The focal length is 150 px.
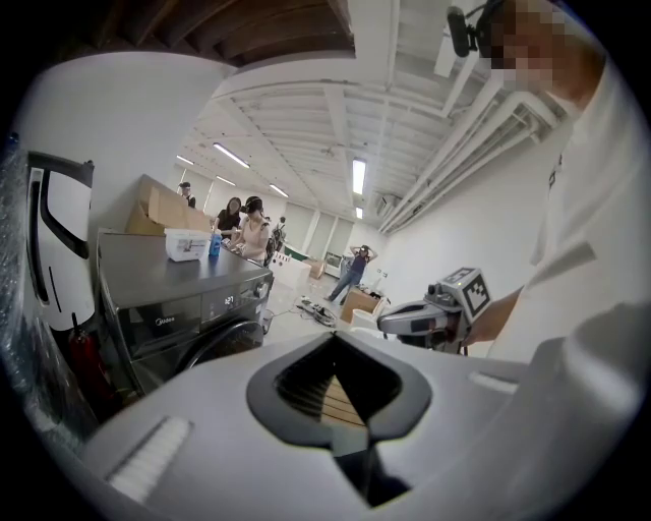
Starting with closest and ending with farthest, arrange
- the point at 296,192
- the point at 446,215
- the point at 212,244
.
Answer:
the point at 212,244 < the point at 446,215 < the point at 296,192

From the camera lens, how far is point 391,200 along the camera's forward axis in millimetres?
3221

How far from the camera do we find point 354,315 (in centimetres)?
261.8

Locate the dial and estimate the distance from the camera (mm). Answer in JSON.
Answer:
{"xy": [261, 289], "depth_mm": 585}

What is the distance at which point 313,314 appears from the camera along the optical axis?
2.725m

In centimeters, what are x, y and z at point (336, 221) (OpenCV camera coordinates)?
(24.1, -124.7, 499.4)

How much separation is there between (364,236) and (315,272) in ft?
6.572

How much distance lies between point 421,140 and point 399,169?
2.581 feet

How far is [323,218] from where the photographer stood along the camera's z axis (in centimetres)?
502.2

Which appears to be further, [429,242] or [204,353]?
[429,242]

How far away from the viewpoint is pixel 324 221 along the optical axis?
502.4cm

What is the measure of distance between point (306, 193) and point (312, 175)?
114.5cm

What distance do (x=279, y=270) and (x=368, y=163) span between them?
9.824ft

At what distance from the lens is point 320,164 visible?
117.73 inches

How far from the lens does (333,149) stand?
1.994 m

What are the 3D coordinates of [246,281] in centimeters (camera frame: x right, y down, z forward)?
(-28.8, 7.9, 49.8)

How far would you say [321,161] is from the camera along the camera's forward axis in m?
2.850

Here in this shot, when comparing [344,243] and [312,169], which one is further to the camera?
[344,243]
